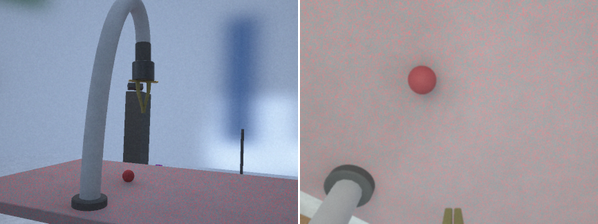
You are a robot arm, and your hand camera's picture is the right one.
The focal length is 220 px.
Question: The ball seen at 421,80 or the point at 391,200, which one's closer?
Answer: The ball seen at 421,80

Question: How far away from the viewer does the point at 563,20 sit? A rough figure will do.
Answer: About 313 millimeters

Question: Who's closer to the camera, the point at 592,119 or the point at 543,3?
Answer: The point at 543,3

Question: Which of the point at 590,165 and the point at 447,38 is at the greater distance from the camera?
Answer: The point at 590,165

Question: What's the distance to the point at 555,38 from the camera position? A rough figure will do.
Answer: About 323 millimeters

